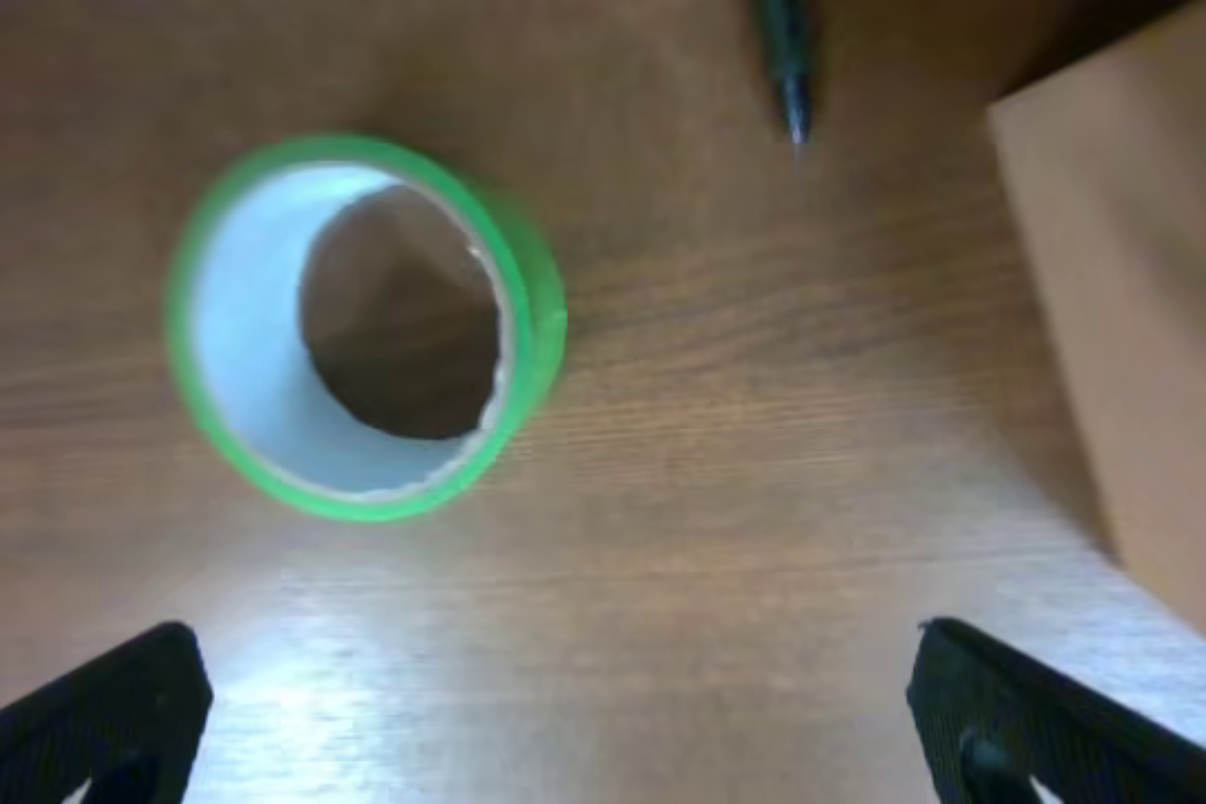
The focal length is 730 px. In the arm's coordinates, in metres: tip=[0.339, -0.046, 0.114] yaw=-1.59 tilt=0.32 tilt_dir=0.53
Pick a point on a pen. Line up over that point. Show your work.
Pen: at (787, 74)
Going straight down, the gripper lands at: (638, 444)
Offset right in the image: about 0.035 m
Offset up in the image: about 0.100 m
Image right, in the arm's axes = (cos(yaw), sin(yaw)) = (cos(-1.59), sin(-1.59)) = (-0.019, -1.000)
Image up, in the arm's axes = (-sin(yaw), cos(yaw)) = (1.000, -0.019)
Move = offset right * image right + offset up * image up = 0.035 * (-0.019, -1.000) + 0.100 * (1.000, -0.019) = (0.099, -0.037) m
Target = tip + move = (0.339, -0.046) + (0.099, -0.037) = (0.438, -0.083) m
Distance to move = sqrt(0.099^2 + (-0.037)^2) = 0.106 m
Lined up already (within 0.02 m)? 0.106 >= 0.02, so no
